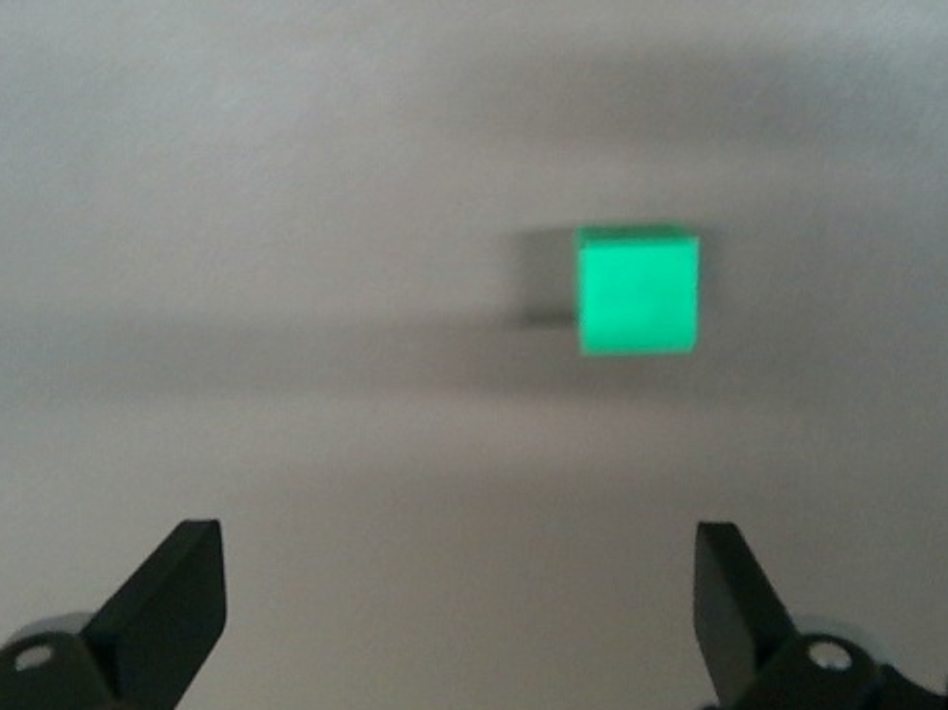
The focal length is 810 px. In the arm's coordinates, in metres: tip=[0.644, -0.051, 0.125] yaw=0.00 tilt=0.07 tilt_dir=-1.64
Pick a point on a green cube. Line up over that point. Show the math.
Green cube: at (636, 272)
Going straight down, the gripper lands at: (485, 383)
Offset right in the image: about 0.050 m
Offset up in the image: about 0.047 m
Image right, in the arm's axes = (cos(yaw), sin(yaw)) = (cos(0.00), sin(0.00)) = (1.000, 0.000)
Image up, in the arm's axes = (-sin(yaw), cos(yaw)) = (0.000, 1.000)
Move = offset right * image right + offset up * image up = 0.050 * (1.000, 0.000) + 0.047 * (0.000, 1.000) = (0.050, 0.047) m
Target = tip + move = (0.644, -0.051) + (0.050, 0.047) = (0.694, -0.004) m
Distance to move = sqrt(0.050^2 + 0.047^2) = 0.069 m
Lined up already (within 0.02 m)? 0.069 >= 0.02, so no
